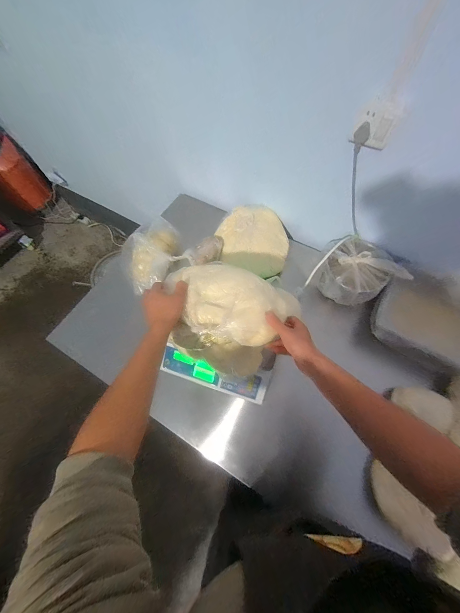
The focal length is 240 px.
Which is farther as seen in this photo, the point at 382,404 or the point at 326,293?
the point at 326,293

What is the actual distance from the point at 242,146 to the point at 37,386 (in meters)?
2.161

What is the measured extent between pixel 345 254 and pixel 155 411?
2.760ft

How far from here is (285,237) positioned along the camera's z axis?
90.2 centimetres

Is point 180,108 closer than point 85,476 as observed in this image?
No

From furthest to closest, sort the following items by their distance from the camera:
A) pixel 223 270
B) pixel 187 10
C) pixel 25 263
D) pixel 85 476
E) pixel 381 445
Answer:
pixel 25 263 → pixel 187 10 → pixel 223 270 → pixel 381 445 → pixel 85 476

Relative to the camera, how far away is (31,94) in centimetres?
137.5

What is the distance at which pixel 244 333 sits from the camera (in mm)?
523

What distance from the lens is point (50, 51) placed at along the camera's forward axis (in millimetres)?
1114

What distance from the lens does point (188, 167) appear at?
1126 millimetres

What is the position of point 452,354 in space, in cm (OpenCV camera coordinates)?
(63.4, 13.7, 68.3)

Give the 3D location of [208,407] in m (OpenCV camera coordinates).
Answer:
(-0.082, 0.386, 0.916)

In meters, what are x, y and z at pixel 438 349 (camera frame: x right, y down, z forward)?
(0.606, 0.126, 0.696)

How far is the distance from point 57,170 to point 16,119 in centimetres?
32.1

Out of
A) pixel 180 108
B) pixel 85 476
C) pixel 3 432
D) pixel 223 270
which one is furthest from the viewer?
pixel 3 432

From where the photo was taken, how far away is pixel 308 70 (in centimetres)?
63.4

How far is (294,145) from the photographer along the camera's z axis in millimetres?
804

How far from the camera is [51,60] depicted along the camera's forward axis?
45.34 inches

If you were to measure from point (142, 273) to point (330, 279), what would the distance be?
61.4cm

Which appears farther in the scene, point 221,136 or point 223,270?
point 221,136

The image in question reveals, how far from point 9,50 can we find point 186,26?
1.182 meters

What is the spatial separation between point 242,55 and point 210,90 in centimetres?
16.3

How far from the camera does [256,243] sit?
898 mm
